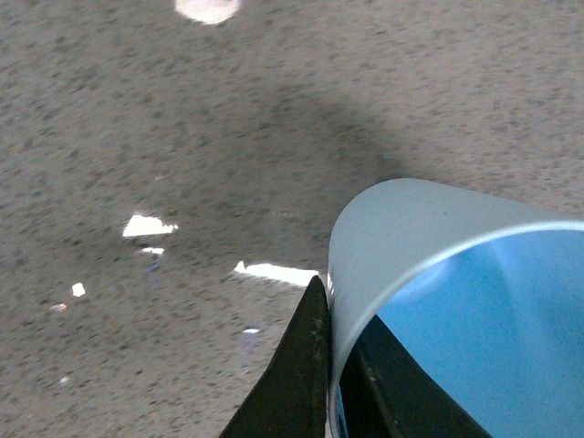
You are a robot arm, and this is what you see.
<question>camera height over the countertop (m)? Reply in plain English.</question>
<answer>It's 0.153 m up.</answer>
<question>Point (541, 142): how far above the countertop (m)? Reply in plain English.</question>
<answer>It's 0.000 m up.</answer>
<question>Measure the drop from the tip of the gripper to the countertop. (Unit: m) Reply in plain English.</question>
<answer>I'd estimate 0.062 m.</answer>
